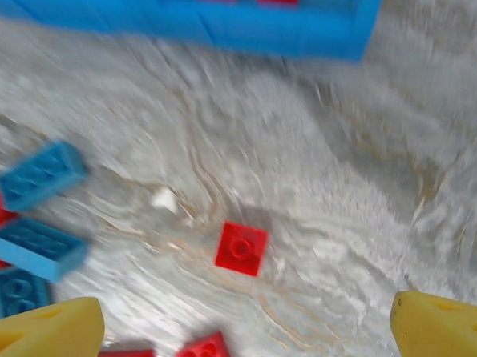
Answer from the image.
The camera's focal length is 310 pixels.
Lining my fingers up with the lone square red four-stud brick at pixel (242, 248) takes a sideways move of 0.001 meters left.
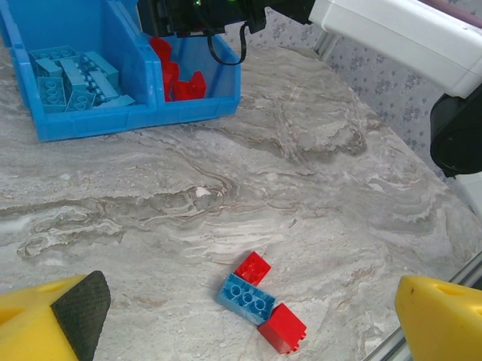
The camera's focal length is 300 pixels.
Lining my fingers up with the blue brick at pixel (245, 298) takes a sideways move of 0.002 meters left.
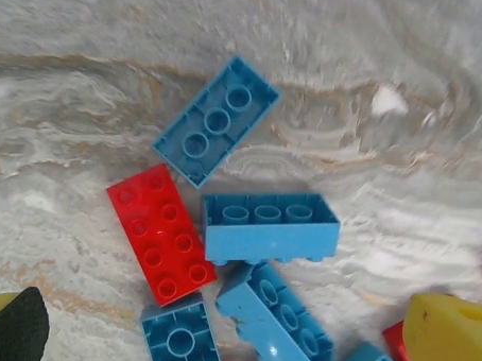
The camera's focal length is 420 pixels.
Lining my fingers up with the flat red brick at pixel (160, 231) takes a sideways move of 0.029 meters left.
